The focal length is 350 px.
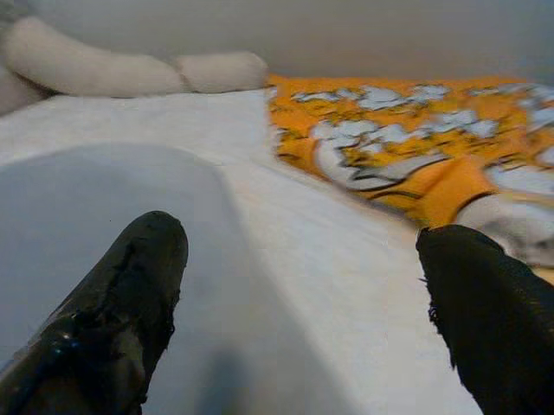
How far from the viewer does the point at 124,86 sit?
0.991m

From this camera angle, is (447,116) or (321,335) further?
(447,116)

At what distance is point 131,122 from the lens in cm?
80.9

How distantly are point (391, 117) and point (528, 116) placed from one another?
0.971 ft

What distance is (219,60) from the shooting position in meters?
1.034

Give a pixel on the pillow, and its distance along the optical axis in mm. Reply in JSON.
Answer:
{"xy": [394, 143], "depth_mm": 641}

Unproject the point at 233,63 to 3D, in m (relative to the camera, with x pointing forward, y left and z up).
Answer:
(1.024, 0.124, 0.410)

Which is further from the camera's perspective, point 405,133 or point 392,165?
point 405,133

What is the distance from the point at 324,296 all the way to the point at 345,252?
0.073 meters

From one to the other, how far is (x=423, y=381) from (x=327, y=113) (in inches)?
25.63

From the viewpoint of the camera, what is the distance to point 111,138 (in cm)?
72.8

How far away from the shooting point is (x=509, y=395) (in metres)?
0.065

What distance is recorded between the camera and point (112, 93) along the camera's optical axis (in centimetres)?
99.3

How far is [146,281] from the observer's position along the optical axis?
73mm

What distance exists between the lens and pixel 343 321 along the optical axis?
314mm

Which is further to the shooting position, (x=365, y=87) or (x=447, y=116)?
(x=365, y=87)

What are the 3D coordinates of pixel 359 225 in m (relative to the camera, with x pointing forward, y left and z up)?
(0.440, -0.104, -0.026)

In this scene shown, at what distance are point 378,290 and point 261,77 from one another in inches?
33.57
